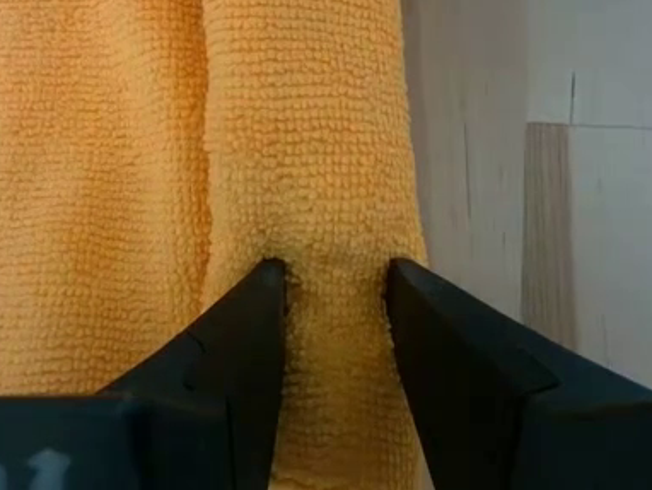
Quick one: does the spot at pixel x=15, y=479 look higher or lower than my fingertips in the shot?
lower
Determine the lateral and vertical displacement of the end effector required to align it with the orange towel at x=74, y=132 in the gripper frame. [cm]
left: 5.9 cm, up: 2.4 cm
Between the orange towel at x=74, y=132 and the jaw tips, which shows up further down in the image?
the jaw tips
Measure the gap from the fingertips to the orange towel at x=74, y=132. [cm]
approximately 7.0 cm
